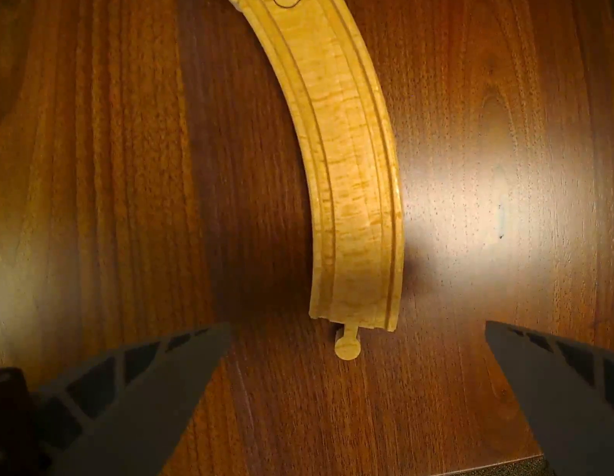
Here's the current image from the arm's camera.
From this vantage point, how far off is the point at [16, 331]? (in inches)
8 inches
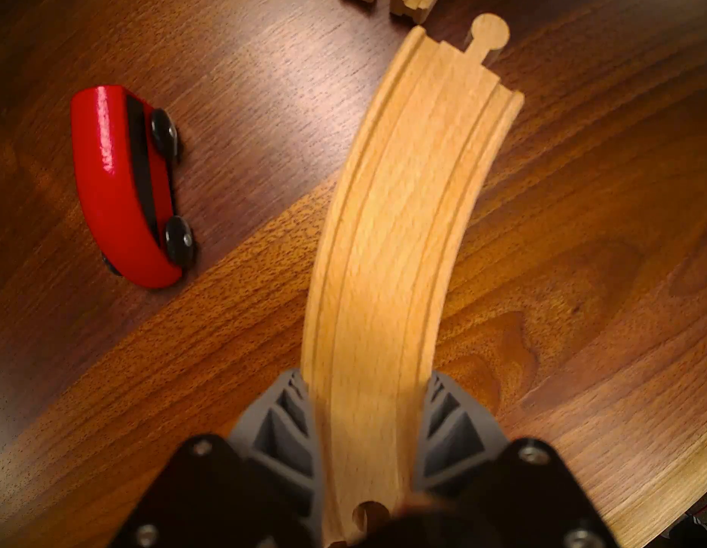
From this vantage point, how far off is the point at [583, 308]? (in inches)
6 inches
